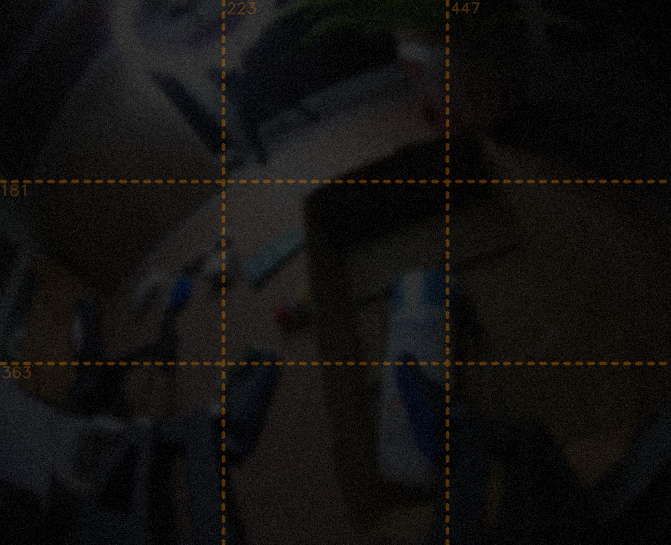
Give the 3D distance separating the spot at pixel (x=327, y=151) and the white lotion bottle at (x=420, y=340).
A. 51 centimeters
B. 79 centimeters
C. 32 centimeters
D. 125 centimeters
C.
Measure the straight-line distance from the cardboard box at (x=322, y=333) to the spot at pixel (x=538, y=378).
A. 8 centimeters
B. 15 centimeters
B.
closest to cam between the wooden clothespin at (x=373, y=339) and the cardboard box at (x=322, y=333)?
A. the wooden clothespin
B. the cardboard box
B.
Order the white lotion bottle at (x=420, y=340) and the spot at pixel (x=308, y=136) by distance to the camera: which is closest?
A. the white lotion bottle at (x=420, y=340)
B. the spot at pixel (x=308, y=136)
A.
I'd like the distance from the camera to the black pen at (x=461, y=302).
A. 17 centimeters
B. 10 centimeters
A.
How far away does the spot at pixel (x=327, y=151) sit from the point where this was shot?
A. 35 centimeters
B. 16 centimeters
A.
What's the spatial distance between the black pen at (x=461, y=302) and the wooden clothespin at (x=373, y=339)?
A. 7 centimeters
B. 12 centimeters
A.
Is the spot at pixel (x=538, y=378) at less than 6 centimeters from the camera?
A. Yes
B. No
B.
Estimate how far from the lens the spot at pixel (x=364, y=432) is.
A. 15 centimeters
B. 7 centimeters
A.
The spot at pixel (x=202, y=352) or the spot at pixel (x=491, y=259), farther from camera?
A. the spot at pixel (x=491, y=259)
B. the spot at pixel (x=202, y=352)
B.
